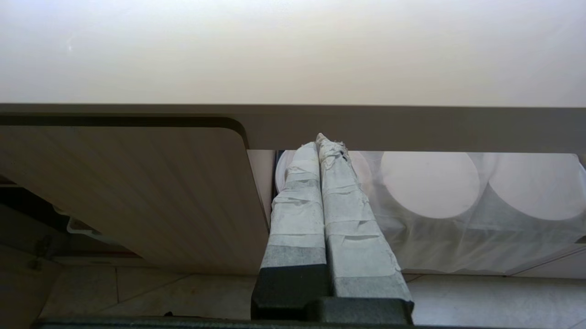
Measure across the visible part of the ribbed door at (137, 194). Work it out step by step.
True size ≈ 39.2 cm
Endpoints: (31, 191), (259, 199)
Size in the image = √((259 − 31)² + (199 − 191)²) = 228 px
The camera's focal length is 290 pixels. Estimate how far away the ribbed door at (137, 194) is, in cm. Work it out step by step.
Distance = focal length × true size ÷ size in the image = 290 × 39.2 ÷ 228 = 49.9 cm
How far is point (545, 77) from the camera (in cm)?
32.7
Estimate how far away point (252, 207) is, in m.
0.539
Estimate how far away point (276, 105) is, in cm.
30.9
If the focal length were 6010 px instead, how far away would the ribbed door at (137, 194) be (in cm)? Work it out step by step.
Distance = focal length × true size ÷ size in the image = 6010 × 39.2 ÷ 228 = 1033.3 cm
